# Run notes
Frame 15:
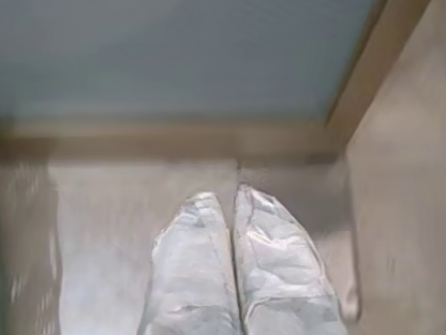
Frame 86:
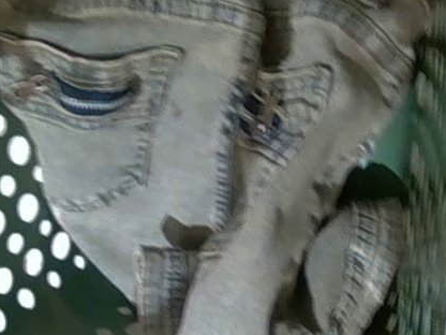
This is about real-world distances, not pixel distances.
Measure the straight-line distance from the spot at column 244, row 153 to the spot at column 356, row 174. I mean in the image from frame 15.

The distance is about 17.8 centimetres.

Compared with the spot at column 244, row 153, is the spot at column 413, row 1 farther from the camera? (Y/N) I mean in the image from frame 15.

N

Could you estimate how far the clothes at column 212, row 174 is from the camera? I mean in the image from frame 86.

The clothes at column 212, row 174 sit about 41.4 centimetres away.

